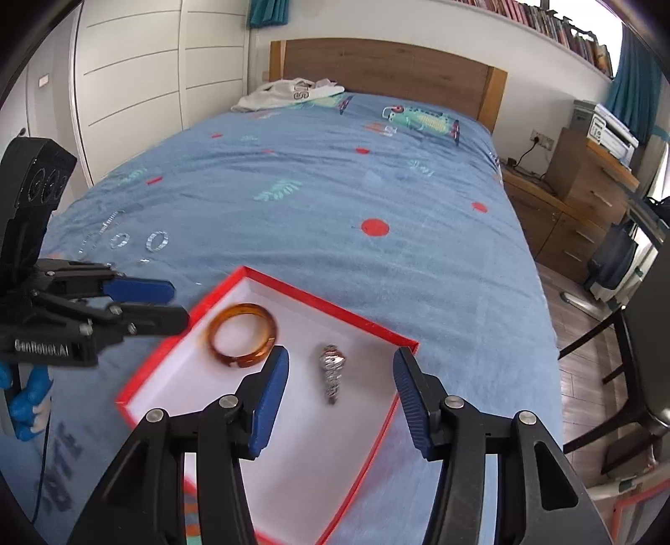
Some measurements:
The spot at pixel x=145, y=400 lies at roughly 0.18 meters from the camera.
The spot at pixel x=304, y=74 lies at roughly 1.31 meters from the camera.
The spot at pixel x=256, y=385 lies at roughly 0.09 meters from the camera.
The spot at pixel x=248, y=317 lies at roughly 0.27 meters from the camera.
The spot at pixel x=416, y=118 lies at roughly 0.97 meters from the camera.
